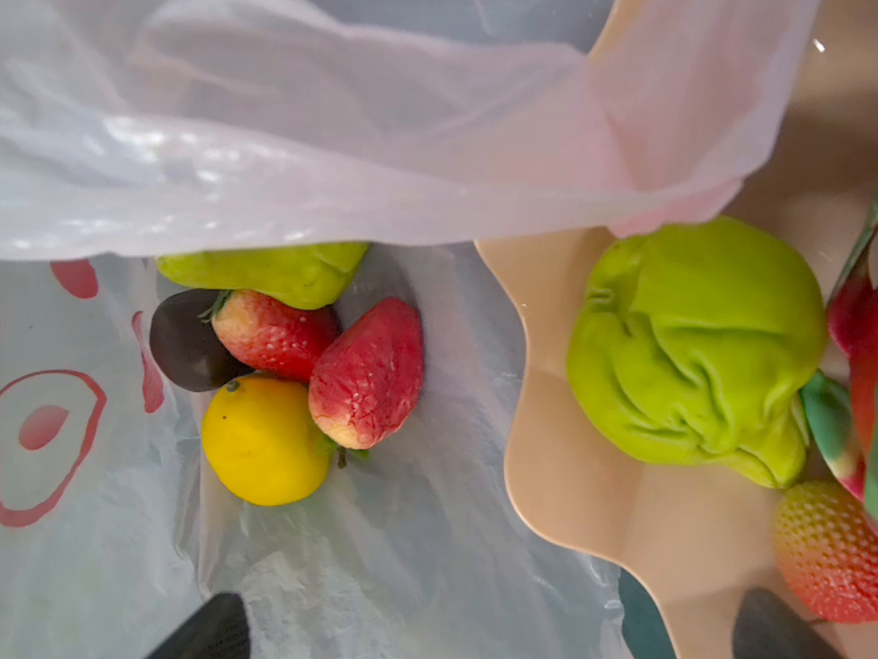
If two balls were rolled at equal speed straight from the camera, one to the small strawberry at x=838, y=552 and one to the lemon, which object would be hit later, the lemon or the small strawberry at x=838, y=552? The lemon
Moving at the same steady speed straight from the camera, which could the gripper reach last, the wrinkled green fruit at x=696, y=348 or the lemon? The lemon
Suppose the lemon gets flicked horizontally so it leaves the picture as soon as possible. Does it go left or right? Left
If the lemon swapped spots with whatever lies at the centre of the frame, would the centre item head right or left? Left
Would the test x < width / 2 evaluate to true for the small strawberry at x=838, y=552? No
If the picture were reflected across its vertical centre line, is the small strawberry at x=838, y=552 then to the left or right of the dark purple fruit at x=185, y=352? Left
